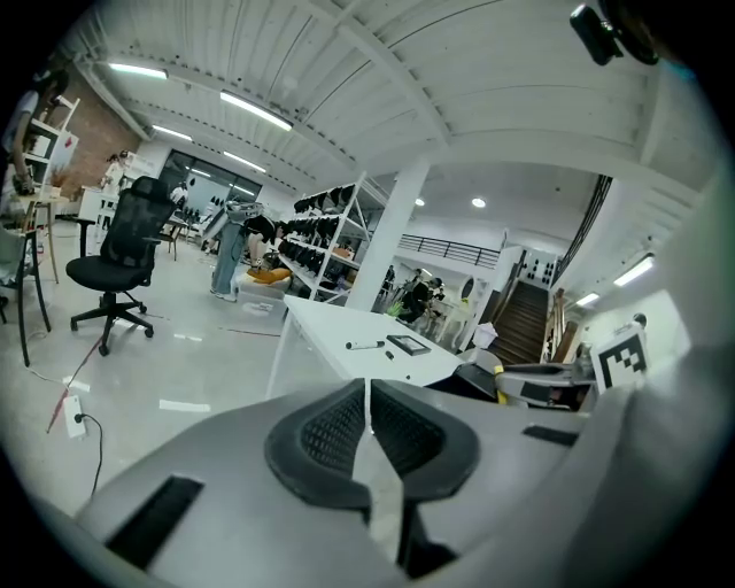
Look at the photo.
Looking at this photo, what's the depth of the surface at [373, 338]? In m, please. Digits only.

0.532

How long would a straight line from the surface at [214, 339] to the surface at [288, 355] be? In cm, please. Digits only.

118.5

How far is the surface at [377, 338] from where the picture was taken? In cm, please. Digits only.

54.5

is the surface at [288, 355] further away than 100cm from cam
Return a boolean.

false

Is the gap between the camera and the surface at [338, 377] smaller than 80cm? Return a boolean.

true

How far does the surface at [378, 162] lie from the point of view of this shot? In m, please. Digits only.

2.555

